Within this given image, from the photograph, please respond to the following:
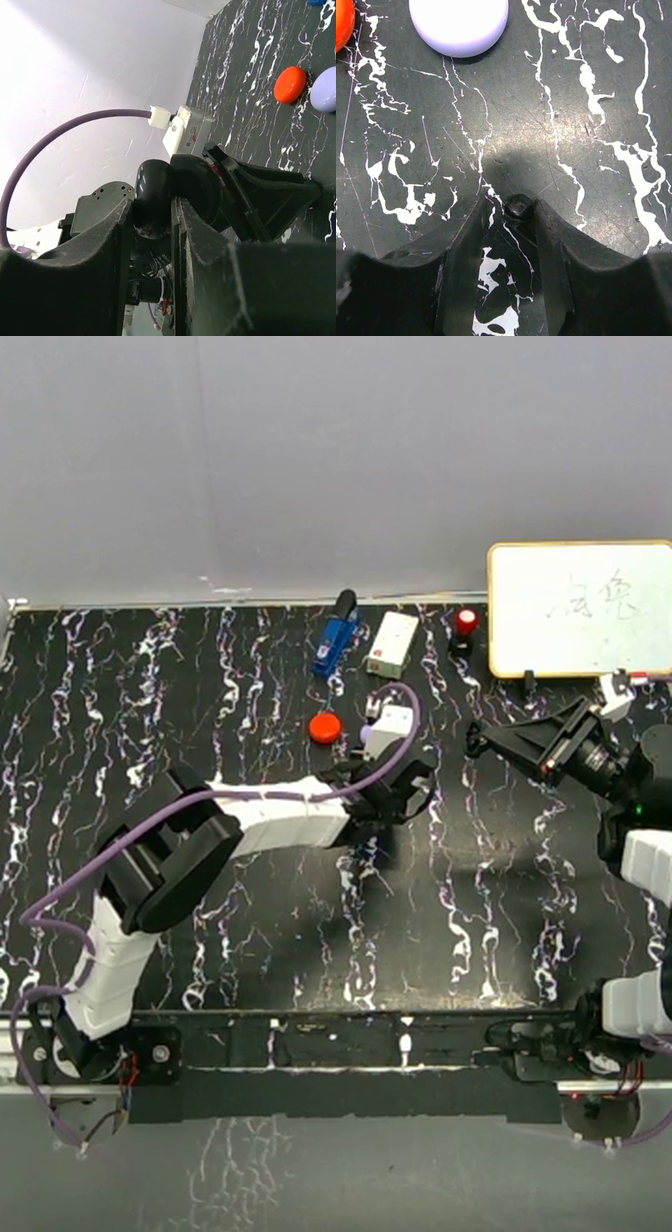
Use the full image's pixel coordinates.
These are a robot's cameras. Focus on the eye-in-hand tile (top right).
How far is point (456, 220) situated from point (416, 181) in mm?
54

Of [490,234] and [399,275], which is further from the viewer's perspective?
[490,234]

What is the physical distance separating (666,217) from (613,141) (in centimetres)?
5.2

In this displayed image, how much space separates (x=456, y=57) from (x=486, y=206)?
0.082 metres

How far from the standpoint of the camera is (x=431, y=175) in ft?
0.500

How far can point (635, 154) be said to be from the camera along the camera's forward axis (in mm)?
150

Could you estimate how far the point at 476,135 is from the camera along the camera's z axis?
5.97 inches

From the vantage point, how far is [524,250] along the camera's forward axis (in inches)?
5.98

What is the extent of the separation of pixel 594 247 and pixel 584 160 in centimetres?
7.7

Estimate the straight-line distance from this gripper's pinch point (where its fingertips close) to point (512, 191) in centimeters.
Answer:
0.7

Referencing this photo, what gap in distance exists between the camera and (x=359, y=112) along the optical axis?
153 millimetres

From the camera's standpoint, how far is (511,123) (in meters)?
0.151

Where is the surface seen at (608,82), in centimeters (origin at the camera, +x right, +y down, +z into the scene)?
(5.8, -4.7, 15.0)

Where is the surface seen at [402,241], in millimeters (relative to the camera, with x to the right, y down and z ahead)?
(-56, 41, 153)

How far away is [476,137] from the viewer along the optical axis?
0.152 m

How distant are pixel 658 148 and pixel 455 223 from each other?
11.9 centimetres

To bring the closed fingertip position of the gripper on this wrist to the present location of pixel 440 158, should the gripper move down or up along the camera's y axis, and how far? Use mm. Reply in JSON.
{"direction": "up", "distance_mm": 25}

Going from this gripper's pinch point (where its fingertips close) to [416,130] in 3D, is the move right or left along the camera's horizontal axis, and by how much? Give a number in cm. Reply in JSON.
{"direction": "left", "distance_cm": 5.1}

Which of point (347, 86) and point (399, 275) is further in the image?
point (347, 86)

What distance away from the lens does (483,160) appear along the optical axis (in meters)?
0.152

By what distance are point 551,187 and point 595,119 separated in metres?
0.045

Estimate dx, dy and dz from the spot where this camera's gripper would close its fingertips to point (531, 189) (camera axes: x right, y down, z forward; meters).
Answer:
(0.013, -0.008, 0.002)

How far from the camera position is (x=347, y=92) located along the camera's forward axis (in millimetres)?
153

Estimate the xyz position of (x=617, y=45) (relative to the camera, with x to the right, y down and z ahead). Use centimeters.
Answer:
(6.3, -6.8, 14.9)
